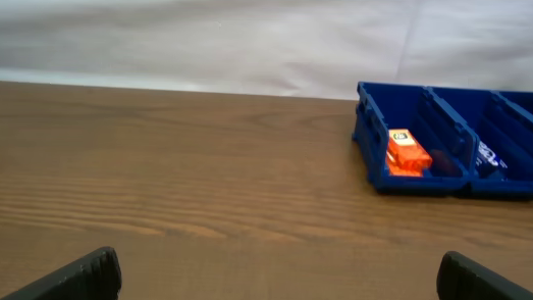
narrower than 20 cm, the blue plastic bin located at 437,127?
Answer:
yes
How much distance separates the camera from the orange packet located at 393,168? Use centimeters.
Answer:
It's roughly 38.6 cm from the lens.
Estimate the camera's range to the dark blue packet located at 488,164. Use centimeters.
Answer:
About 38.1 cm from the camera.
